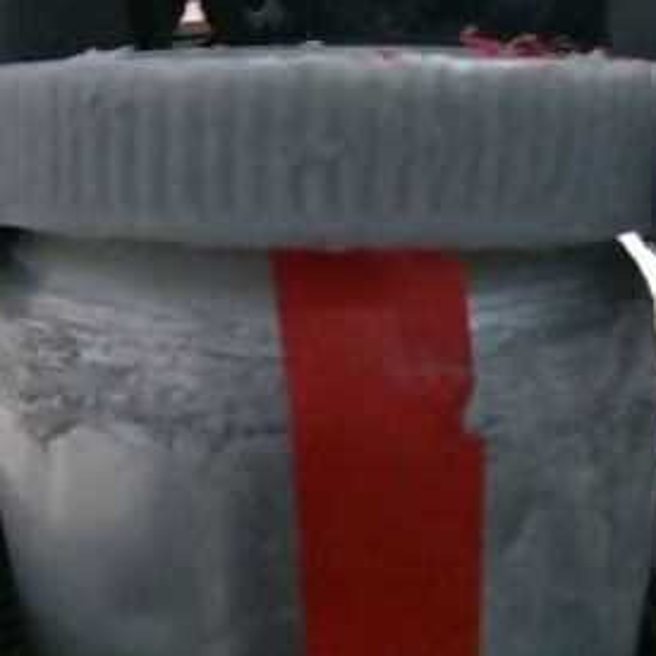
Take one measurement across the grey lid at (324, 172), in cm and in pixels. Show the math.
True size ≈ 1.1 cm
Edges: (324, 49), (324, 247)
Size in the image = 247 - 49 = 198 px
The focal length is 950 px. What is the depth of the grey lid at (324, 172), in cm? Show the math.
Depth = focal length · true size / size in the image = 950 · 1.1 / 198 = 5.3 cm
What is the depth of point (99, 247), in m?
0.061
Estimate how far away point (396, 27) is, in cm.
12.2
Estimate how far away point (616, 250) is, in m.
0.063
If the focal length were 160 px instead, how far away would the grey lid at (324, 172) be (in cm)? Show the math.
Depth = focal length · true size / size in the image = 160 · 1.1 / 198 = 0.9 cm
